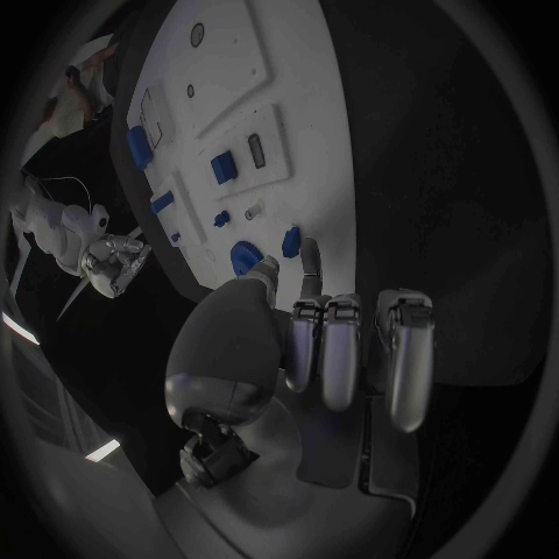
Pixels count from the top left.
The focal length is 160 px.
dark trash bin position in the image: no dark trash bin in view
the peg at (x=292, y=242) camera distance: 15 cm
